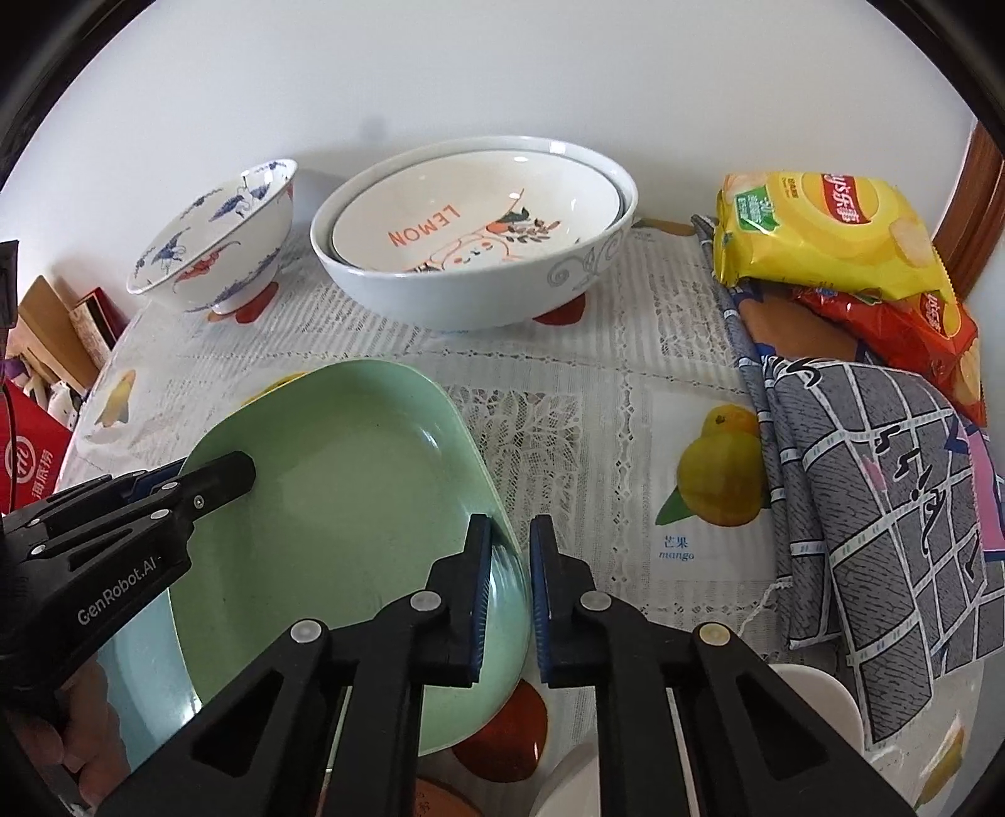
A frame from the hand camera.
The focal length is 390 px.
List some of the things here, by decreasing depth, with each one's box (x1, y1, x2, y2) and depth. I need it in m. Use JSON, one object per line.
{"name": "large white bowl", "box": [332, 150, 621, 271], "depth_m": 0.266}
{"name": "white lemon bowl", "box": [310, 136, 638, 330], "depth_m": 0.237}
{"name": "blue patterned white bowl", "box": [127, 159, 297, 314], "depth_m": 0.189}
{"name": "large white bowl", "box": [310, 136, 638, 330], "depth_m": 0.165}

